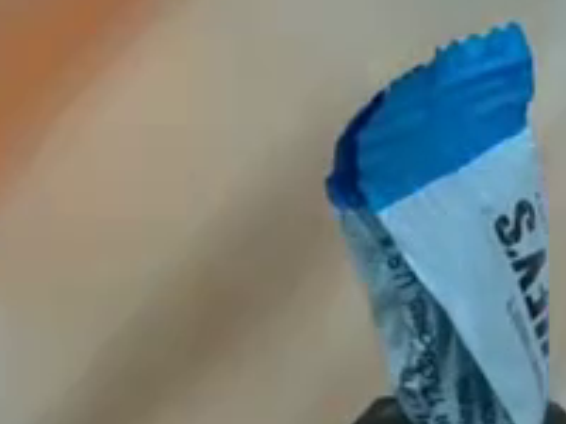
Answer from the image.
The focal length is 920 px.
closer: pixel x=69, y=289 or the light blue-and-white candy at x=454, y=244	the light blue-and-white candy at x=454, y=244
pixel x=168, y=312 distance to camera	22 cm
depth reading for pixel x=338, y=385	21 cm
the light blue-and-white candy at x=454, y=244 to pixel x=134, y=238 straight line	15 cm
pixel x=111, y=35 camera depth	24 cm
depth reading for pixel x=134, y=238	22 cm
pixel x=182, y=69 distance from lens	24 cm
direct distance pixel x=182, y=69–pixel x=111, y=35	2 cm
